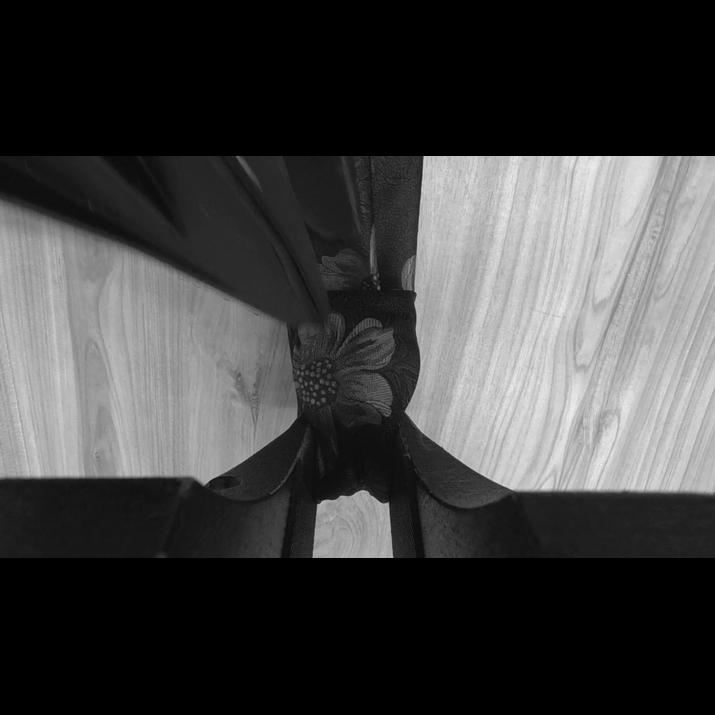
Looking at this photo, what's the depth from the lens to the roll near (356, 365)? 12.0 centimetres.
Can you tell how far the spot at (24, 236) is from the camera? 13.8 centimetres.
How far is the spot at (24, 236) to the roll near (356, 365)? 13.0 centimetres.
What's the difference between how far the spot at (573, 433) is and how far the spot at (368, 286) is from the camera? 3.6 centimetres.
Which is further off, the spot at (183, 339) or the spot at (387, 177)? The spot at (183, 339).
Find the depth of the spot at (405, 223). 12.5 centimetres.
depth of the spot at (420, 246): 13.7 centimetres.
